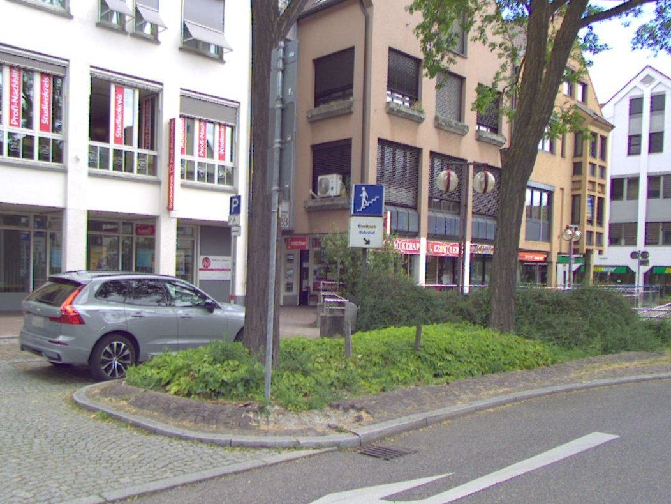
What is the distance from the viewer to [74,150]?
57.1 feet

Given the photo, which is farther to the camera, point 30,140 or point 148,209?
point 148,209

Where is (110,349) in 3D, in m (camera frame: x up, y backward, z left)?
(-1.43, -9.32, 3.45)

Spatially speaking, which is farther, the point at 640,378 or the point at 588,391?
the point at 640,378

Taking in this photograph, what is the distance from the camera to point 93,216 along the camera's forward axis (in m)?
20.6

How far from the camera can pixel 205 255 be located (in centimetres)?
2389

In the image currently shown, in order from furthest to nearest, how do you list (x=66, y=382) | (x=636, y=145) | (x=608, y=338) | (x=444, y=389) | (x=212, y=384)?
1. (x=636, y=145)
2. (x=608, y=338)
3. (x=66, y=382)
4. (x=444, y=389)
5. (x=212, y=384)

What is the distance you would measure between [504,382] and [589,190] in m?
28.9

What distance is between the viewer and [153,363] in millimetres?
8468

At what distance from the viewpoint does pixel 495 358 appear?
9965 millimetres

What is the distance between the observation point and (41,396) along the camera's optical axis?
7788mm

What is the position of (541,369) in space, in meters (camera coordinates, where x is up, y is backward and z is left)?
(-1.73, -10.06, -3.09)

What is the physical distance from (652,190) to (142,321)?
160 feet

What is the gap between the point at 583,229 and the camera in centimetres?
3558

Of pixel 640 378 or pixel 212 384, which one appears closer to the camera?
pixel 212 384

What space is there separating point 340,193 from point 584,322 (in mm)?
11613

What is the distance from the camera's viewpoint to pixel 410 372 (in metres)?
8.67

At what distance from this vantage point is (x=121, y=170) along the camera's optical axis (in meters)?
18.7

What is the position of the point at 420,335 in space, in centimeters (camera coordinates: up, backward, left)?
(-121, -972, -125)

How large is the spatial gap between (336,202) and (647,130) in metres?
35.8

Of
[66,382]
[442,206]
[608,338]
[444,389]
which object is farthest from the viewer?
[442,206]

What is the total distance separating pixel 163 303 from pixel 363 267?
31.3ft

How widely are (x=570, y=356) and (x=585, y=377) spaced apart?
67.6 inches
